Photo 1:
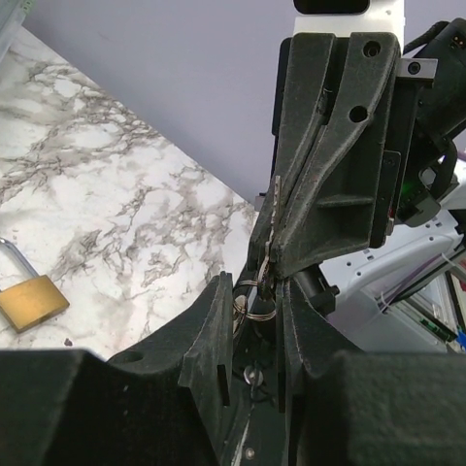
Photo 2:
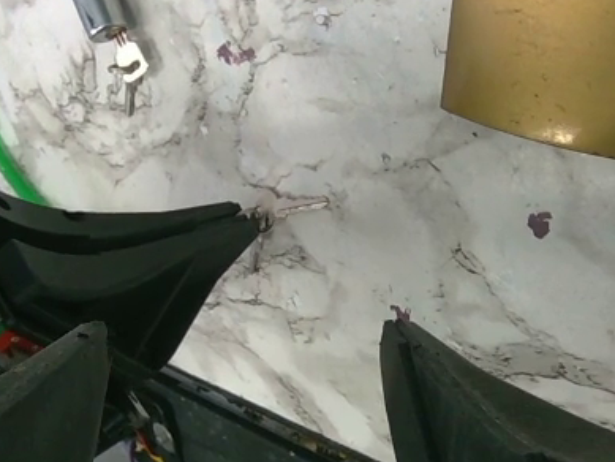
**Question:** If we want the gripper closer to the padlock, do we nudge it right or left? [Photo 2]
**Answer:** right

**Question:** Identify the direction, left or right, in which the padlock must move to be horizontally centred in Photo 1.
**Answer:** right

